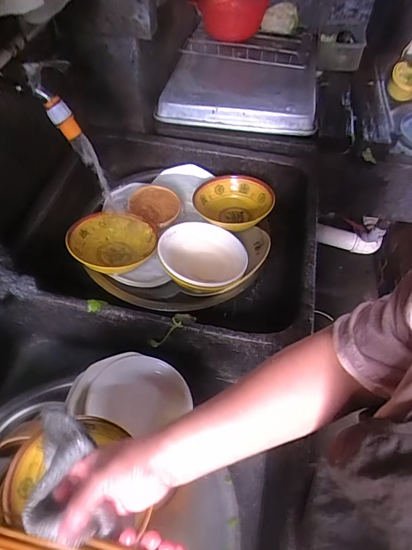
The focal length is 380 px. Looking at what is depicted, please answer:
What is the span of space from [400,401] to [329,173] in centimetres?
78.9

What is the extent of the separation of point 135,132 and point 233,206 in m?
0.317

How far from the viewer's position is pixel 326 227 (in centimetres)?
159.7

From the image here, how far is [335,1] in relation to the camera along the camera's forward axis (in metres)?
1.091

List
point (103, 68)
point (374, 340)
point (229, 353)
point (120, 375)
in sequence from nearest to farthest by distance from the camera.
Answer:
1. point (374, 340)
2. point (120, 375)
3. point (229, 353)
4. point (103, 68)

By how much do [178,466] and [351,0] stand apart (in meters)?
1.264

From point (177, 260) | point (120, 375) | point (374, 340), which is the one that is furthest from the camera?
point (177, 260)

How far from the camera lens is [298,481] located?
0.478 meters

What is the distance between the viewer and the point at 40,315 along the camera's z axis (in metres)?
0.700

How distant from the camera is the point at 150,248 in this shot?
75.7 centimetres

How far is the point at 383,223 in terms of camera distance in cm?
117.7

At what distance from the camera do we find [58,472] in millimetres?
340

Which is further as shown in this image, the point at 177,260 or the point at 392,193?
the point at 392,193

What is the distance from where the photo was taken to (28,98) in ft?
2.120

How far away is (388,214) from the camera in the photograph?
105.6 cm

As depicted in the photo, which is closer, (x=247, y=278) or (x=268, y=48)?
(x=247, y=278)

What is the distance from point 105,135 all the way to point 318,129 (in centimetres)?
50.7

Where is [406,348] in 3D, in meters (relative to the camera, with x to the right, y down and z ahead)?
(0.144, 0.053, 0.277)

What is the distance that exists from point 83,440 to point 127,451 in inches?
1.96

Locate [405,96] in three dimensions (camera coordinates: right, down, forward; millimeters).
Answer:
(627, -558, 1250)

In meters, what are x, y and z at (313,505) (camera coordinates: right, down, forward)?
(0.091, 0.195, 0.315)

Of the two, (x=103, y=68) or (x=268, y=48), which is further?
(x=268, y=48)

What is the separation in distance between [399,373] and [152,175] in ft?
2.457
